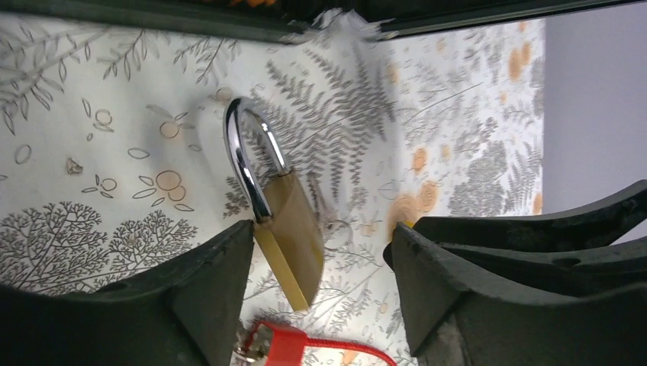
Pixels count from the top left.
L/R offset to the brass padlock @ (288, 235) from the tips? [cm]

1.5 cm left

